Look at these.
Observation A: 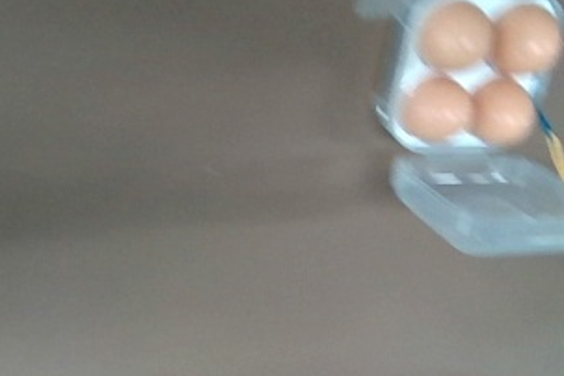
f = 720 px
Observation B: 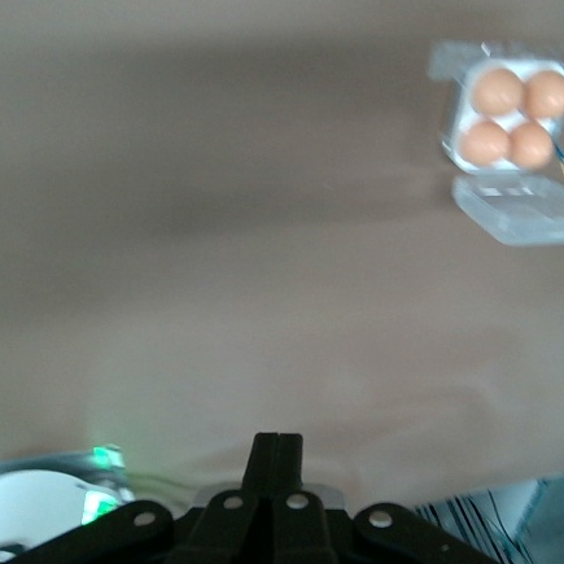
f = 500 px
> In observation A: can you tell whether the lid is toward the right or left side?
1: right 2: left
1
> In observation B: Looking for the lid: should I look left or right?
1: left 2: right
2
